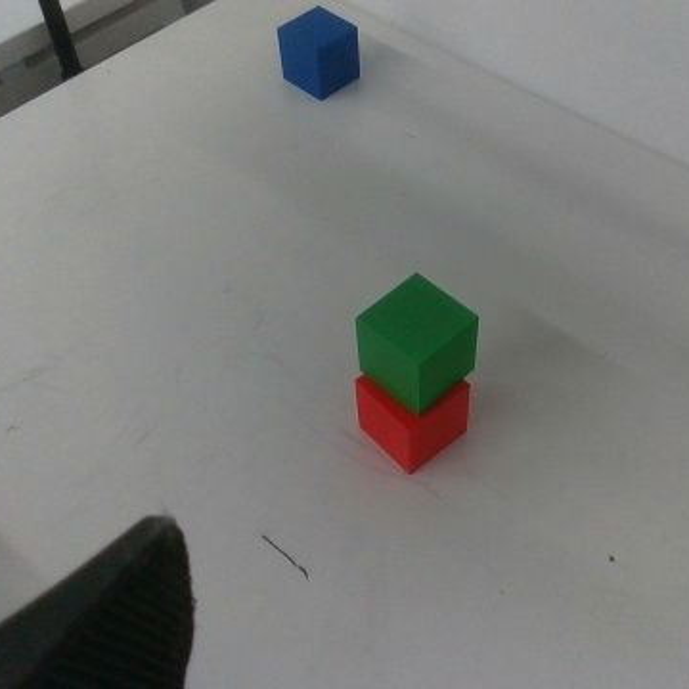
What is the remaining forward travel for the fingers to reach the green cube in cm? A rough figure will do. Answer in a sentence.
Depth-wise, along the approach, the green cube lies in front of the fingers by 35cm.

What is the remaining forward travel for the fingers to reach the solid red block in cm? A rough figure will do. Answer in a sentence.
Depth-wise, along the approach, the solid red block lies in front of the fingers by 36cm.

